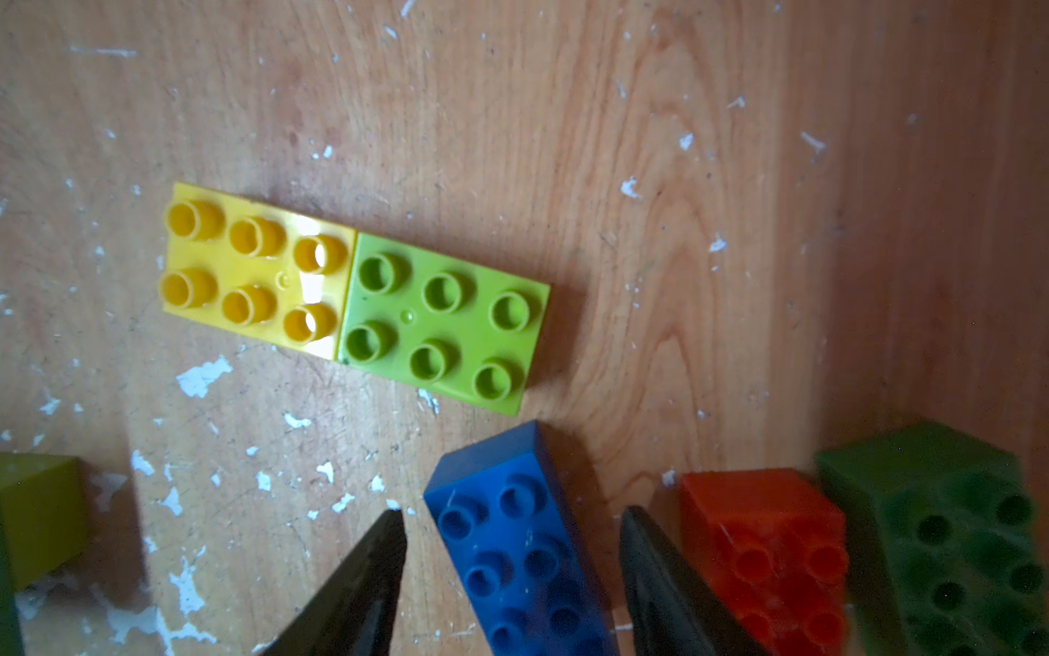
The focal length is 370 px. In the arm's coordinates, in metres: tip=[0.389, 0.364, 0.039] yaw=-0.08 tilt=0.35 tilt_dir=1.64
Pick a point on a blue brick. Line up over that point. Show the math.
Blue brick: at (497, 507)
Going straight down, the gripper lands at: (517, 531)
Gap right in the image ~ -0.005 m
Gap up in the image ~ 0.008 m
Image right, in the arm's axes = (cos(yaw), sin(yaw)) = (cos(-0.08), sin(-0.08)) = (0.997, -0.080)
Image up, in the arm's axes = (-sin(yaw), cos(yaw)) = (0.080, 0.997)
Move = gap right * image right + gap up * image up = -0.005 * (0.997, -0.080) + 0.008 * (0.080, 0.997) = (-0.004, 0.008) m
Goal = tip + move = (0.389, 0.364) + (-0.004, 0.008) = (0.385, 0.372) m
Length of the move = sqrt((-0.004)**2 + 0.008**2) = 0.009 m
Lined up before the move (within 0.02 m)? 0.009 < 0.02, so yes
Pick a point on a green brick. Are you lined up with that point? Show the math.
Green brick: at (442, 324)
Going straight down, the gripper lands at: (517, 531)
Gap right in the image ~ -0.019 m
Gap up in the image ~ 0.050 m
Image right, in the arm's axes = (cos(yaw), sin(yaw)) = (cos(-0.08), sin(-0.08)) = (0.997, -0.080)
Image up, in the arm's axes = (-sin(yaw), cos(yaw)) = (0.080, 0.997)
Move = gap right * image right + gap up * image up = -0.019 * (0.997, -0.080) + 0.050 * (0.080, 0.997) = (-0.015, 0.051) m
Goal = tip + move = (0.389, 0.364) + (-0.015, 0.051) = (0.374, 0.415) m
Length of the move = sqrt((-0.015)**2 + 0.051**2) = 0.053 m
Lined up (within 0.02 m)? 0.053 >= 0.02, so no
